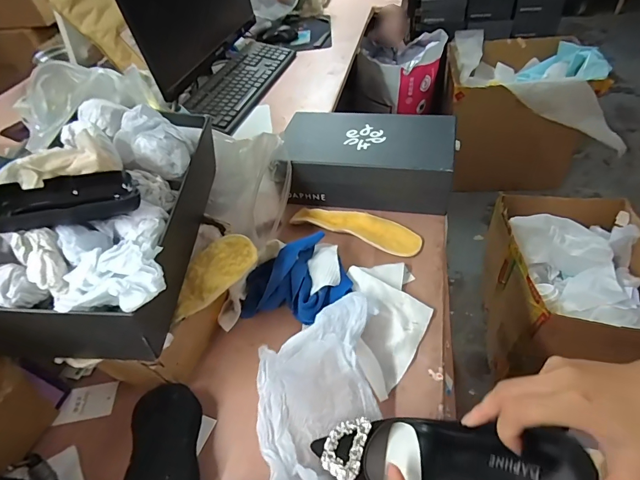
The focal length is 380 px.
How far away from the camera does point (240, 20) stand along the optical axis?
1169mm

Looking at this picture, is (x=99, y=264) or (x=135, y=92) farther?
(x=135, y=92)

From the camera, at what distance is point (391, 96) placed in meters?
1.354

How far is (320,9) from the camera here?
133.7 centimetres

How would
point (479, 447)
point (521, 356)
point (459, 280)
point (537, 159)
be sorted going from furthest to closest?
point (537, 159) → point (459, 280) → point (521, 356) → point (479, 447)

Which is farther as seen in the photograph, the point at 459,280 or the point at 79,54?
the point at 459,280

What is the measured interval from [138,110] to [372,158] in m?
0.321

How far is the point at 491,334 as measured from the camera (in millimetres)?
1083

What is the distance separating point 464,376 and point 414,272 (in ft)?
2.264

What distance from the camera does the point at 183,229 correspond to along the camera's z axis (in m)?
0.482

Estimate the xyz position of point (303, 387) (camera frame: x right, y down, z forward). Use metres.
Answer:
(-0.016, 0.153, 0.395)

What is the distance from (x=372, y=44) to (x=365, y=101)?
25.2cm

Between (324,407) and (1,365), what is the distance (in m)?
0.324

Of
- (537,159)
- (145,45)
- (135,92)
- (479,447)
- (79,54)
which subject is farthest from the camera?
(537,159)

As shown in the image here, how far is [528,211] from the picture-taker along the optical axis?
3.319ft

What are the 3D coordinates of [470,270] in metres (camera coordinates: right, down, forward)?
(0.565, 0.112, 1.368)

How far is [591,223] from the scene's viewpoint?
3.248ft

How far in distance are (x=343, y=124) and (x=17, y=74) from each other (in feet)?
7.261

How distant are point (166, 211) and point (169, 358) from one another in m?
0.175

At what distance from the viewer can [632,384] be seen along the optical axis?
234mm

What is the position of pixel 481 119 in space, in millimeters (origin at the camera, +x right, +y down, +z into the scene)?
(653, -485, 1471)

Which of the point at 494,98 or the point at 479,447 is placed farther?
the point at 494,98

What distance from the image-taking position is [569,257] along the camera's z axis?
3.017 ft
